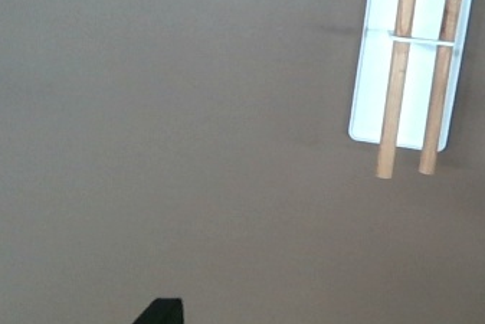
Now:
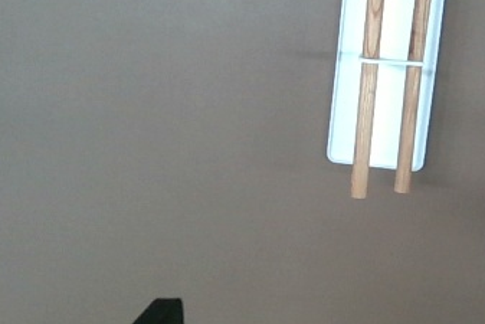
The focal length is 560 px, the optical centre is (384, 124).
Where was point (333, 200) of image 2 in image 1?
[353, 179]
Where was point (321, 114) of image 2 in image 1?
[344, 91]
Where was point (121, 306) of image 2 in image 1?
[137, 276]
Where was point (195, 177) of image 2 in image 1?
[214, 151]
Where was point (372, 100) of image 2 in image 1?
[402, 79]
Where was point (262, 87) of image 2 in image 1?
[286, 61]
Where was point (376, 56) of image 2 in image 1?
[408, 35]
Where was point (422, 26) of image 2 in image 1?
[455, 5]
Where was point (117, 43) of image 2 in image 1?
[139, 12]
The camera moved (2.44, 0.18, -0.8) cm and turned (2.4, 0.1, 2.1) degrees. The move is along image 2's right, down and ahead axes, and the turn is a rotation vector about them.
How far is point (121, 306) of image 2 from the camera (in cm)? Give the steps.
Same point in image 1: (137, 276)
Lens distortion: small
Without the rotation = (137, 276) rotated by (-2.4, -0.1, -2.1) degrees = (139, 311)
Shift in x = 139 − 121 = 18 px
Pixels from centre = 139 − 384 = -245 px
Depth = (focal length × move right − pixels from centre × move ahead) ÷ shift = (560 × 2.44 − (-245) × (-0.8)) ÷ 18 = (1366.4 − 196) ÷ 18 = 1170.4 ÷ 18 = 65.0 cm
